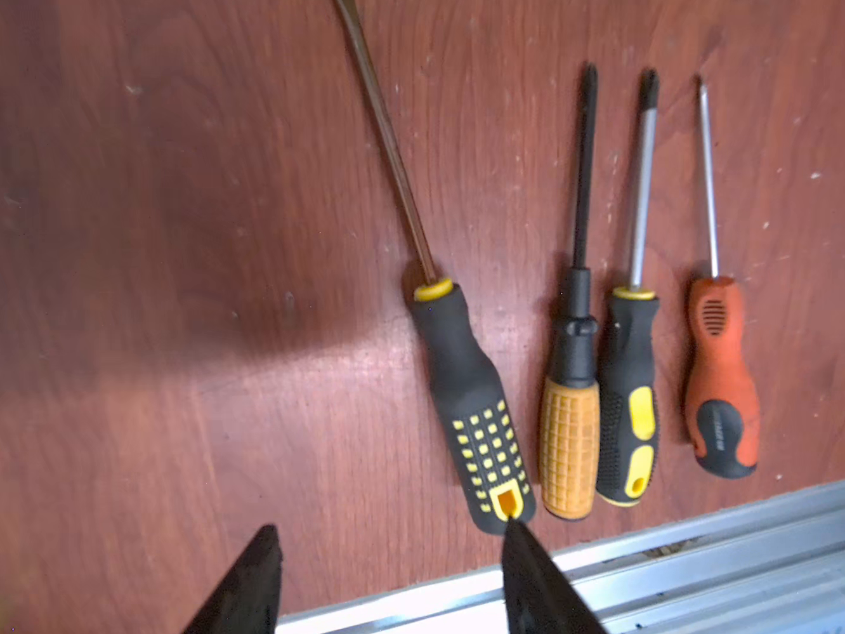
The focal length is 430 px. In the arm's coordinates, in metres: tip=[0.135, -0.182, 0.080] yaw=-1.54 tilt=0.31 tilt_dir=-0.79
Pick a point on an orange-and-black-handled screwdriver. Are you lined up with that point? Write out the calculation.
Orange-and-black-handled screwdriver: pixel (571, 388)
Spot straight below the gripper: (355, 378)
Error right in the picture ≈ 0.082 m
Error up in the picture ≈ -0.005 m
Picture right, in the arm's axes = (cos(yaw), sin(yaw)) = (cos(-1.54), sin(-1.54)) = (0.031, -1.000)
Picture up, in the arm's axes = (-sin(yaw), cos(yaw)) = (1.000, 0.031)
Move = error right * picture right + error up * picture up = 0.082 * (0.031, -1.000) + (-0.005) * (1.000, 0.031) = (-0.002, -0.082) m
New position = tip + move = (0.135, -0.182) + (-0.002, -0.082) = (0.133, -0.264) m
Distance to move = sqrt((-0.002)^2 + (-0.082)^2) = 0.082 m
Lined up (within 0.02 m)? 0.082 >= 0.02, so no
